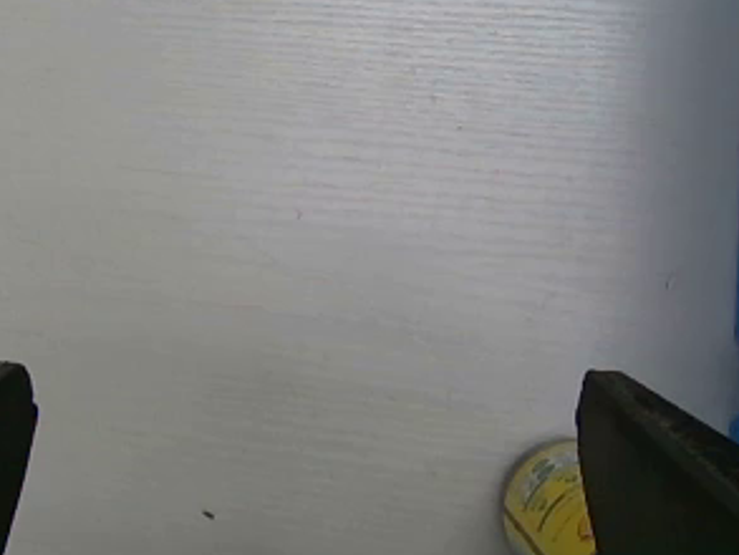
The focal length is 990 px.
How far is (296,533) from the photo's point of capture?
326 millimetres

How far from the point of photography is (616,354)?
1.072 ft

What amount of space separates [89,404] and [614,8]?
0.22 meters

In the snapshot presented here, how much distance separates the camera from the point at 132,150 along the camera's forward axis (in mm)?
325

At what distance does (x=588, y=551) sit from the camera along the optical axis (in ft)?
0.76

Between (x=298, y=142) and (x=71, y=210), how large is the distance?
0.258ft

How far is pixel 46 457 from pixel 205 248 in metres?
0.09

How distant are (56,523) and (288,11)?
0.19m

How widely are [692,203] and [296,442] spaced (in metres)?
0.15

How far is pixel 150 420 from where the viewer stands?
12.83 inches

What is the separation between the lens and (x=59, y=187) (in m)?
0.33

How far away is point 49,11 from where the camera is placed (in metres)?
0.33

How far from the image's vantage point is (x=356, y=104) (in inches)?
12.82

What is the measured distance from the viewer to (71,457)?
0.33 m

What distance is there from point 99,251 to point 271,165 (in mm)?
64

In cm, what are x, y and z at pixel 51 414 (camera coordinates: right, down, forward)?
(-10.6, 4.6, 32.6)

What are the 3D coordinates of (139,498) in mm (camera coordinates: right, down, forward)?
(-76, 73, 326)

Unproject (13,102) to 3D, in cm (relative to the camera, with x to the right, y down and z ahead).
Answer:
(-11.8, -5.8, 32.5)
